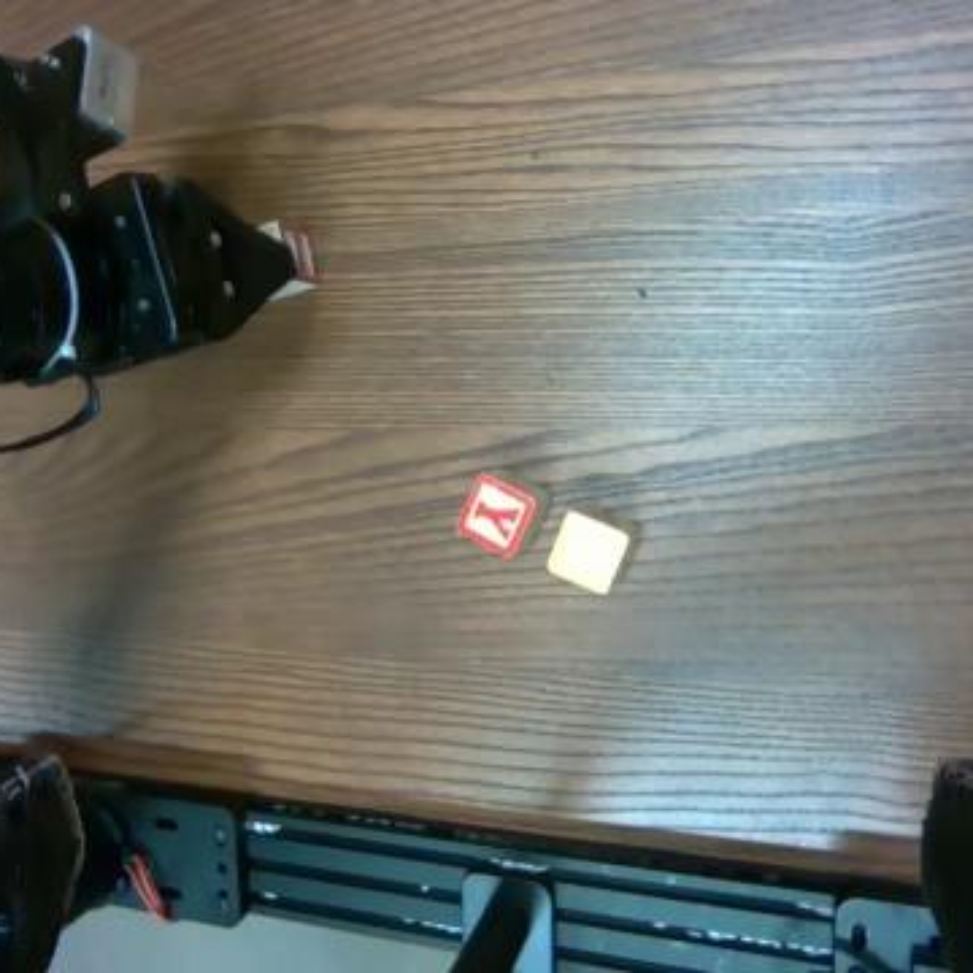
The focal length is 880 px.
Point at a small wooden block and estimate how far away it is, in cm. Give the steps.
Pixel: (590, 552)
Edge pixels: (556, 538), (624, 567)
Size in pixels = √((624 − 556)² + (567 − 538)²) = 74 px
True size ≈ 3.2 cm
Depth = focal length × true size ÷ size in pixels = 880 × 3.2 ÷ 74 = 38.1 cm
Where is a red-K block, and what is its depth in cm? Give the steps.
Pixel: (498, 512)
Edge pixels: (468, 502), (527, 528)
Size in pixels = √((527 − 468)² + (528 − 502)²) = 64 px
True size ≈ 3.0 cm
Depth = focal length × true size ÷ size in pixels = 880 × 3.0 ÷ 64 = 41.2 cm
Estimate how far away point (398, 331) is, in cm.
44.3
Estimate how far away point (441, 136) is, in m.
0.428
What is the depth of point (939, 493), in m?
0.373
